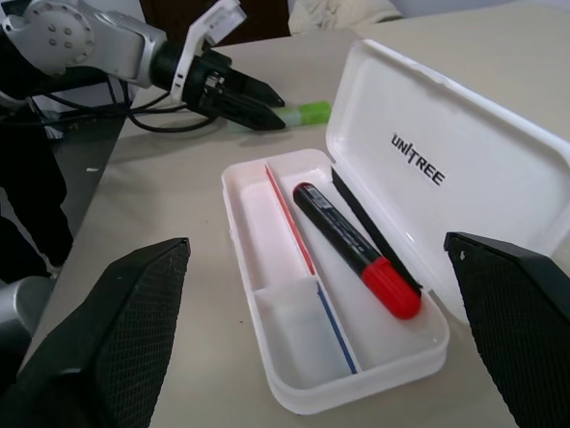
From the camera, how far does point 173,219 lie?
28.0cm

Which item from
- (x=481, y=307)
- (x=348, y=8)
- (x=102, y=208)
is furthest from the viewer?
(x=348, y=8)

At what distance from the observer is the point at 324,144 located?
0.35 meters

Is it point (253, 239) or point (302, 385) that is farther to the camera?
point (253, 239)

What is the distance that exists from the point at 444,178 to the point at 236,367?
0.14 metres

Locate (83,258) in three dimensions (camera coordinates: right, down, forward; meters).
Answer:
(-0.137, 0.031, 0.257)

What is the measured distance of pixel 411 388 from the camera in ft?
0.54

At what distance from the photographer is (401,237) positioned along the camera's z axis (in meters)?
0.21

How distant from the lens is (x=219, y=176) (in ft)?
1.04

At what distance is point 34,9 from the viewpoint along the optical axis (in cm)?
30.4

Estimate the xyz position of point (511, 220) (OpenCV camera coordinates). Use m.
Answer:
(0.090, 0.003, 0.149)

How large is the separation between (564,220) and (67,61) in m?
0.38

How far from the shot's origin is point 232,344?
192mm

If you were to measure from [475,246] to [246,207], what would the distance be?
203 millimetres

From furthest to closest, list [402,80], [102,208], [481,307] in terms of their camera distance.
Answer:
1. [102,208]
2. [402,80]
3. [481,307]

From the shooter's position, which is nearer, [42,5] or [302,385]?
[302,385]

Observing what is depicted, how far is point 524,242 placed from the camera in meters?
0.14

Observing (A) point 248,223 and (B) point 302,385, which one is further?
(A) point 248,223

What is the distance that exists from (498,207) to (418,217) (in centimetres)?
5.2

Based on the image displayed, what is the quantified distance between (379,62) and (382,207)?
93mm

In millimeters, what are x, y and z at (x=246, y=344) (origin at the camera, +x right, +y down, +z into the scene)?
(-19, 66, 192)

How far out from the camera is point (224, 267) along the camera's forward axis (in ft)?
0.78

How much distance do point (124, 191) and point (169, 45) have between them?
5.90 inches
